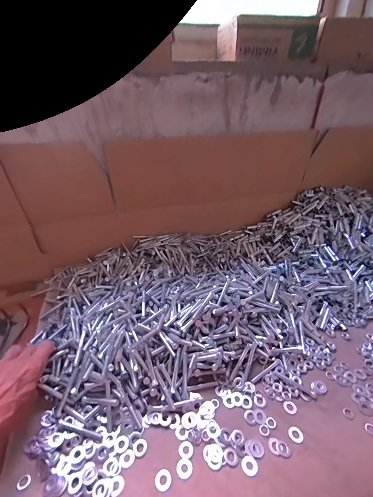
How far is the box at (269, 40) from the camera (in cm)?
50.4
